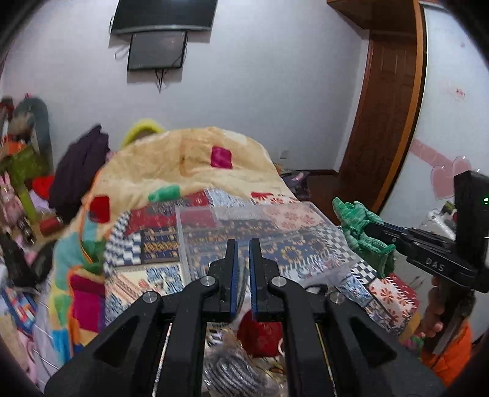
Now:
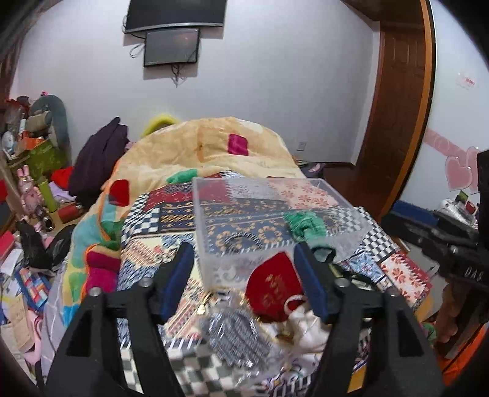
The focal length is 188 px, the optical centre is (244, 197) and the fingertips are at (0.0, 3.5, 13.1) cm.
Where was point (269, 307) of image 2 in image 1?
[263, 347]
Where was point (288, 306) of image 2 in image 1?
[281, 347]
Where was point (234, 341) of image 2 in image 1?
[231, 381]
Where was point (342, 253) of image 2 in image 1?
[332, 279]
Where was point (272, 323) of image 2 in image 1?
[264, 358]
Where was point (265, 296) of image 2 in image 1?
[258, 338]
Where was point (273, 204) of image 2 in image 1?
[259, 225]
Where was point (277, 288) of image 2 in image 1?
[270, 330]
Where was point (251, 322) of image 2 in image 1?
[246, 363]
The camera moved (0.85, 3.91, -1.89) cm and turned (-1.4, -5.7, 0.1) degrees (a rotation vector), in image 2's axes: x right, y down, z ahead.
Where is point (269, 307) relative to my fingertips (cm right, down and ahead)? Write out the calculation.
Match in image 1: (263, 347)
Lens distortion: too large to triangulate
Depth ≈ 16.6 cm
Right of the camera ≈ 2.5 cm
Down from the camera ≈ 11.1 cm
From the fingertips = (right, down, depth) − fingertips = (2.5, 11.1, 16.6) − (0.0, 3.5, 13.1) = (2.5, 7.6, 3.5) cm
Would the fingertips close on that exact spot? no
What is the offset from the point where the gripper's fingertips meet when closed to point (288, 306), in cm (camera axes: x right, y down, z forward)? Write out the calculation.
Match in image 1: (281, 347)
Lens distortion: too large to triangulate
Depth ≈ 16.2 cm
Right of the camera ≈ 4.3 cm
Down from the camera ≈ 11.0 cm
From the fingertips = (right, down, depth) − fingertips = (4.3, 11.0, 16.2) − (0.0, 3.5, 13.1) = (4.3, 7.5, 3.1) cm
Would the fingertips close on that exact spot? no
